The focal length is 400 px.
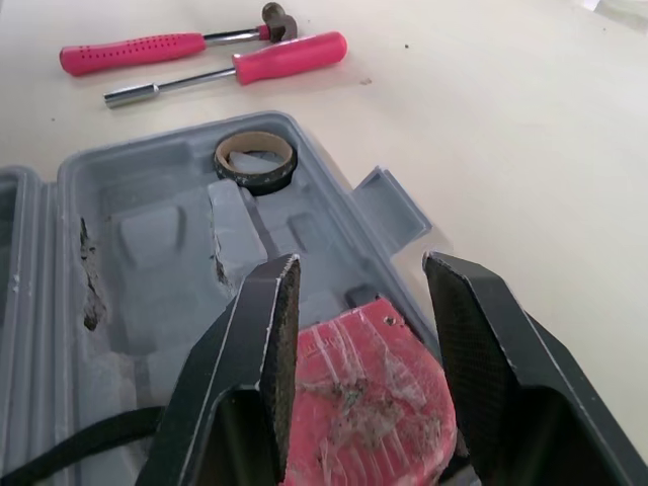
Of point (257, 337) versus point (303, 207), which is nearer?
point (257, 337)

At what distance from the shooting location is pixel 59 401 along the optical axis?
120mm

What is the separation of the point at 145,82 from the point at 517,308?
0.29 m

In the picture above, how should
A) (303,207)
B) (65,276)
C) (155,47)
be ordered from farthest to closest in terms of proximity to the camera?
(155,47) → (303,207) → (65,276)

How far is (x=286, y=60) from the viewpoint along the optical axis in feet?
0.91

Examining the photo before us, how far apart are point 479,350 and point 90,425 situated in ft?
0.37

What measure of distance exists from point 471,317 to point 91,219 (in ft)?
0.56

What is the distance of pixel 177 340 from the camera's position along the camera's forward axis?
0.472 feet

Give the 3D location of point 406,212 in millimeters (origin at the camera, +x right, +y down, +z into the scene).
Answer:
(35, -14, 167)

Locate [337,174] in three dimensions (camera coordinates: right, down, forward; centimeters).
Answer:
(0.7, -3.8, 21.0)

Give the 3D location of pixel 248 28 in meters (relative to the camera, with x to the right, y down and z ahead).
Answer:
(-0.064, -0.185, 0.335)

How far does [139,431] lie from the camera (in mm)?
117

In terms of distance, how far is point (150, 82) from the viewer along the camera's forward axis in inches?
10.89

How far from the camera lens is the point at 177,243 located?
0.17m

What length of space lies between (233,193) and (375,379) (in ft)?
0.34

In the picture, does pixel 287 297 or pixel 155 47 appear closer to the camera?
pixel 287 297

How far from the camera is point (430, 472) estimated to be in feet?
0.36

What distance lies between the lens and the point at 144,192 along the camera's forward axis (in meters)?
0.19

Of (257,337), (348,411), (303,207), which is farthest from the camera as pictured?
(303,207)

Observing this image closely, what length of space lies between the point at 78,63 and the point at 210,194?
192 mm

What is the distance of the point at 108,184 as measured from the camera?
0.641 ft

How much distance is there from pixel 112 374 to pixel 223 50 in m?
0.26

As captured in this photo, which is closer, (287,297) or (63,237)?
(287,297)
